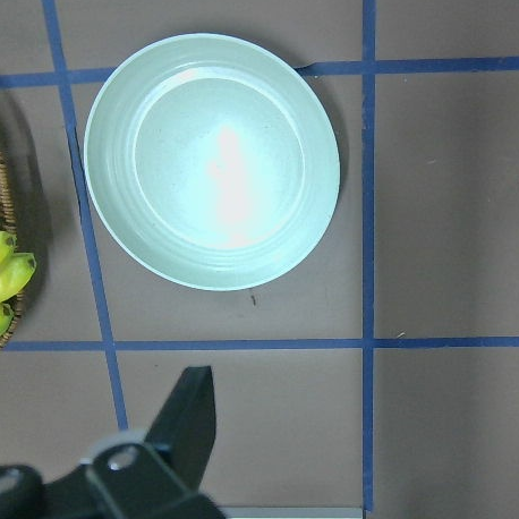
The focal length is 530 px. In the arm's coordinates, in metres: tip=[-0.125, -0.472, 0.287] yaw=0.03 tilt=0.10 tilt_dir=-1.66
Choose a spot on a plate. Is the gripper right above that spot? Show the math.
Plate: pixel (213, 167)
Where the gripper would land: (359, 186)
Gap right in the picture ≈ -0.116 m
Gap up in the picture ≈ 0.019 m
Picture right, in the arm's axes = (cos(yaw), sin(yaw)) = (cos(0.03), sin(0.03)) = (1.000, 0.030)
Picture up, in the arm's axes = (-sin(yaw), cos(yaw)) = (-0.030, 1.000)
Move = gap right × picture right + gap up × picture up = -0.116 × (1.000, 0.030) + 0.019 × (-0.030, 1.000) = (-0.117, 0.016) m
New position = tip + move = (-0.125, -0.472) + (-0.117, 0.016) = (-0.242, -0.456) m
Distance to move = √((-0.117)² + 0.016²) = 0.118 m
Lined up (within 0.02 m)? 0.118 ≥ 0.02, so no
